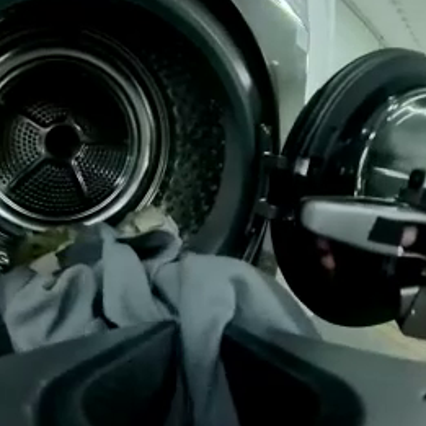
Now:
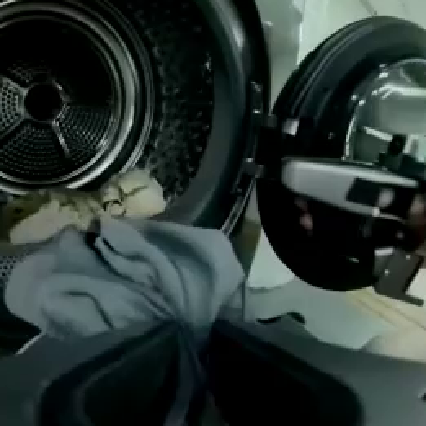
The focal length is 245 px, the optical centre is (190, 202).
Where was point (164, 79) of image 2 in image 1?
[177, 119]
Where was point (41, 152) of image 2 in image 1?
[60, 190]
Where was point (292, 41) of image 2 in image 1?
[299, 77]
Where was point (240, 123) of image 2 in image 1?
[250, 165]
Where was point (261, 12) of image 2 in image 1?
[266, 54]
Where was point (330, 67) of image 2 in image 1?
[338, 105]
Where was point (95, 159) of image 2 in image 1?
[112, 196]
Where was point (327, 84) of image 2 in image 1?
[335, 122]
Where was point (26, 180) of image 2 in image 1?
[45, 216]
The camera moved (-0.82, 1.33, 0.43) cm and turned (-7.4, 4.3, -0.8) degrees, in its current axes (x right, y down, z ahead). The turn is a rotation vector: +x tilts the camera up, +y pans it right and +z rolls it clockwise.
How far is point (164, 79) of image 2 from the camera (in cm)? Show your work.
In image 1: (177, 119)
Lens distortion: too large to triangulate
Estimated depth ≈ 61.4 cm
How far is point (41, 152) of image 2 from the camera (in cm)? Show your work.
In image 1: (60, 190)
Lens distortion: too large to triangulate
Estimated depth ≈ 57.6 cm
